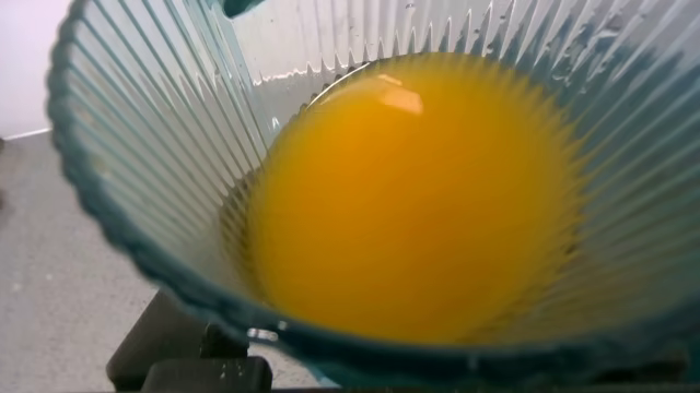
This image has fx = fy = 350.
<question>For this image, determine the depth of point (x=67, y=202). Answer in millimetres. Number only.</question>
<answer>519</answer>
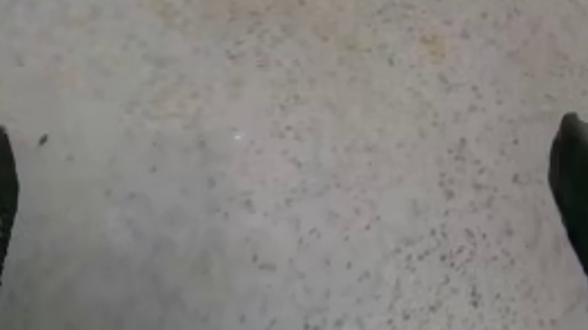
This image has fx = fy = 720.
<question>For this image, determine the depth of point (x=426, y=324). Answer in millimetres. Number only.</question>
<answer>372</answer>
